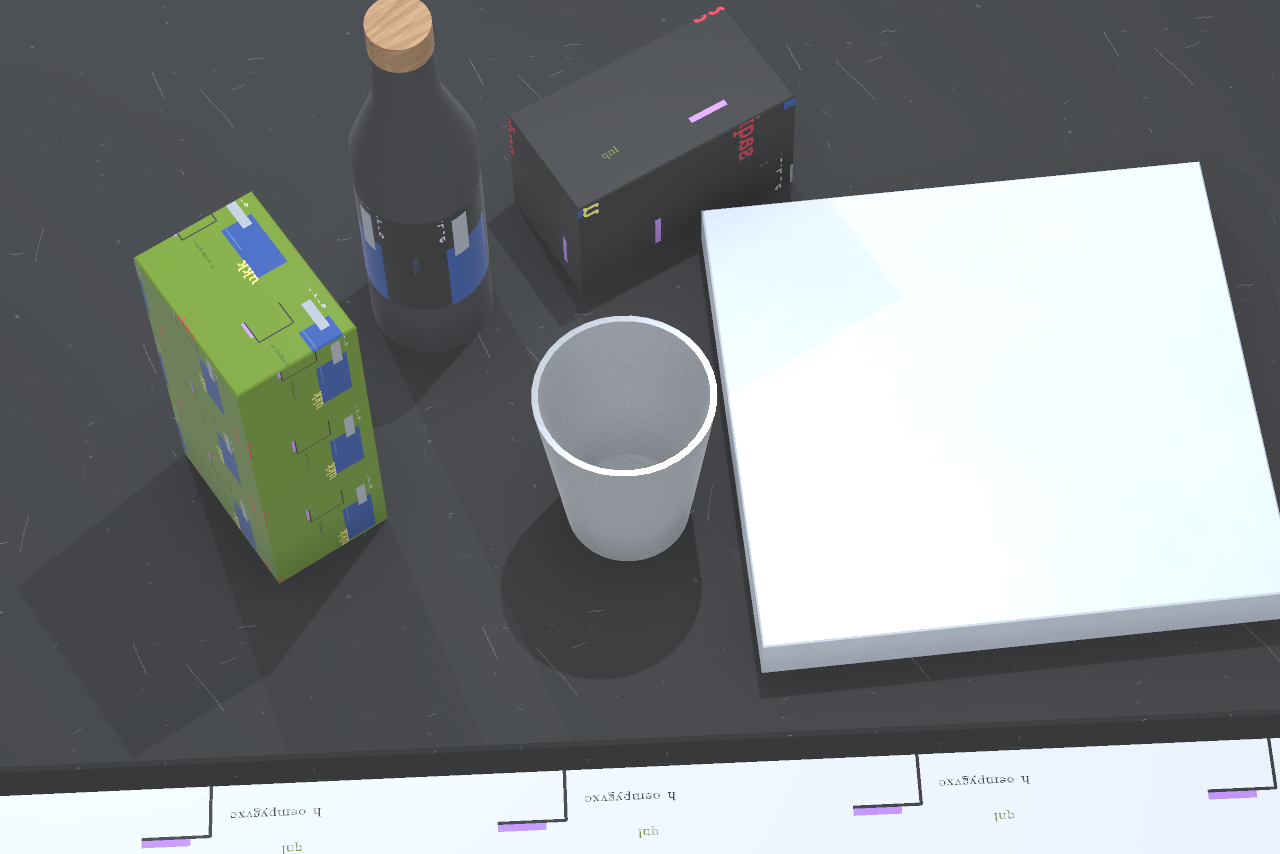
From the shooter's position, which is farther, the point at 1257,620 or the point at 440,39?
the point at 440,39

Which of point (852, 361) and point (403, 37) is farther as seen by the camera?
point (852, 361)

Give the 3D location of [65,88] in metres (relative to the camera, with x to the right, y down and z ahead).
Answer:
(-0.296, -0.174, 1.779)

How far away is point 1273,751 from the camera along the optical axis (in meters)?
2.49

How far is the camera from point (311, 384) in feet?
4.96

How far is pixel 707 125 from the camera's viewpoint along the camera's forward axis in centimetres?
167.0

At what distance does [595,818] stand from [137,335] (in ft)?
2.81

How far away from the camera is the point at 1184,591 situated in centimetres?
159.4

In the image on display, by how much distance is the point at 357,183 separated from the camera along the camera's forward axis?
1.59 metres

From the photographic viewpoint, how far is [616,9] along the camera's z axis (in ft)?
5.90

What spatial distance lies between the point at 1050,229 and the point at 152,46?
0.48m

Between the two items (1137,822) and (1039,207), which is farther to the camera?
(1137,822)

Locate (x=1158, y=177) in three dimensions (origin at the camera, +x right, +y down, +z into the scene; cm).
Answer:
(25.7, -12.3, 170.8)

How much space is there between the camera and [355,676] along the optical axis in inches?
63.39

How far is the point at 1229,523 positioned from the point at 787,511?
0.677 feet

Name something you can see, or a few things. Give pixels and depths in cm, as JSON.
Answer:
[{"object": "box", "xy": [265, 385], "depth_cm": 148.9}]

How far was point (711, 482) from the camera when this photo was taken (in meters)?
1.66

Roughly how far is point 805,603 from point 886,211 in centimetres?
22.0
